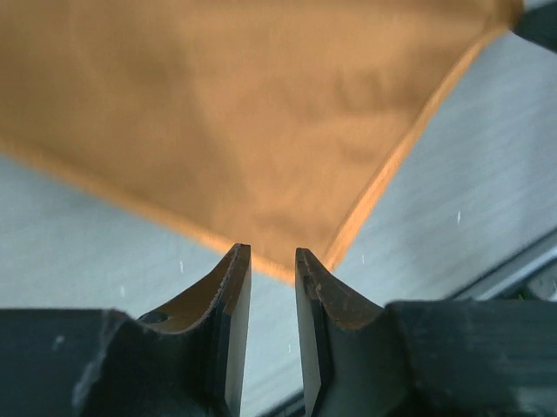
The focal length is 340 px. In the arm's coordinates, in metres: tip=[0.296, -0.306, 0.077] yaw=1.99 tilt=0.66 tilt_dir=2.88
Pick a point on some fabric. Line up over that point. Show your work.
Fabric: at (256, 123)
Going straight down, the gripper lands at: (224, 205)
Error right in the image ≈ 0.019 m
Error up in the image ≈ 0.046 m
Image right, in the arm's axes = (cos(yaw), sin(yaw)) = (cos(1.99), sin(1.99)) = (-0.407, 0.913)
Image up, in the arm's axes = (-sin(yaw), cos(yaw)) = (-0.913, -0.407)
Move = error right × image right + error up × image up = 0.019 × (-0.407, 0.913) + 0.046 × (-0.913, -0.407) = (-0.050, -0.001) m
Target = tip + move = (0.296, -0.306) + (-0.050, -0.001) = (0.246, -0.307) m
Length of the move = √((-0.050)² + (-0.001)²) = 0.050 m
Already lined up (within 0.02 m)? 0.050 ≥ 0.02, so no
